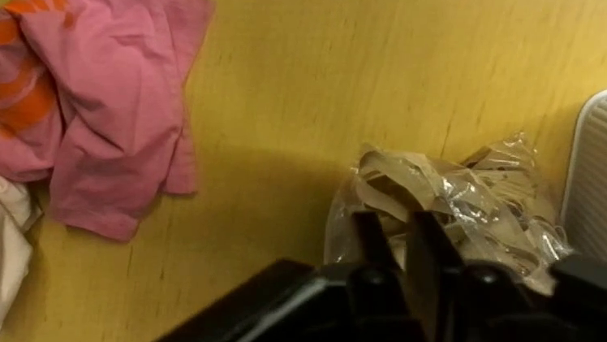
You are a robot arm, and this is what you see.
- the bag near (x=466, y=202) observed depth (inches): 12.2
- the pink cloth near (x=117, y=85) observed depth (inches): 17.2
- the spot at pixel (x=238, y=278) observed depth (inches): 20.0
